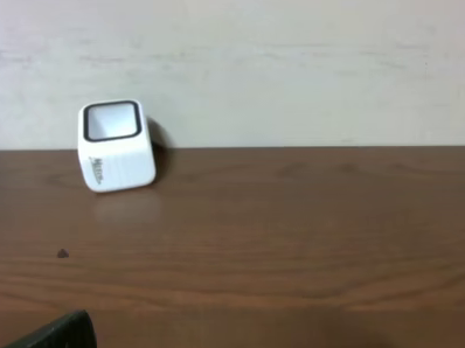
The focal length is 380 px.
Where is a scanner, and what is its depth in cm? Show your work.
Location: (117, 144)
Edges: (77, 150), (151, 142)
Size in pixels = sqrt((151 - 77)**2 + (150 - 142)**2) = 74 px
True size ~ 8.9 cm
Depth = focal length * true size / size in pixels = 380 * 8.9 / 74 = 45.7 cm
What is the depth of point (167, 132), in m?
0.608
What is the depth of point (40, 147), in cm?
62.3
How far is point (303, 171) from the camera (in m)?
0.541
